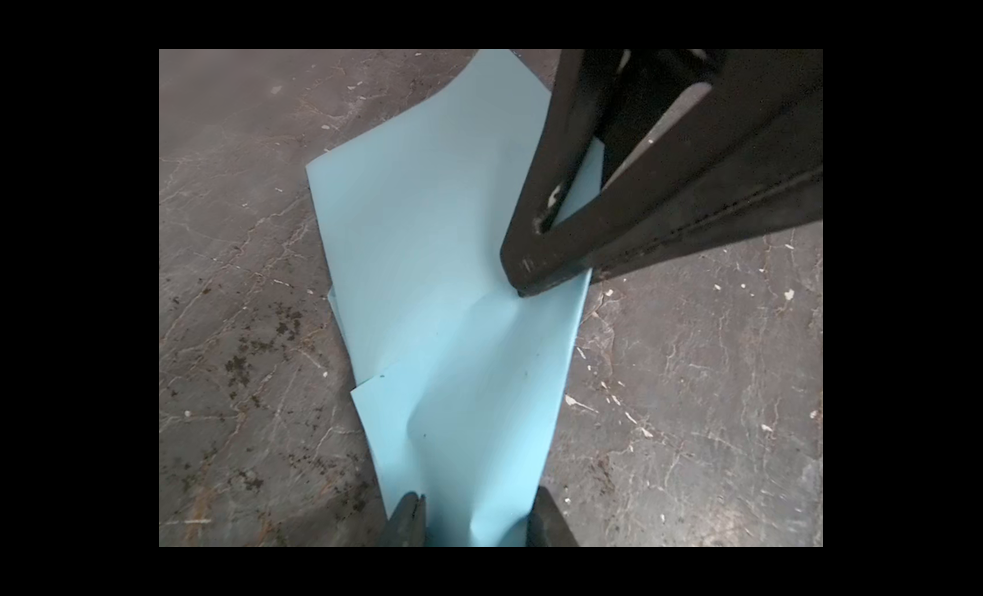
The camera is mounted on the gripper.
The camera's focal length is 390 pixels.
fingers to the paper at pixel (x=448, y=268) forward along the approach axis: 6.8 cm
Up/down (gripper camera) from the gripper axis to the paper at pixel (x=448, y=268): up
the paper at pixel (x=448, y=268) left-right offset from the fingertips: left: 0.8 cm
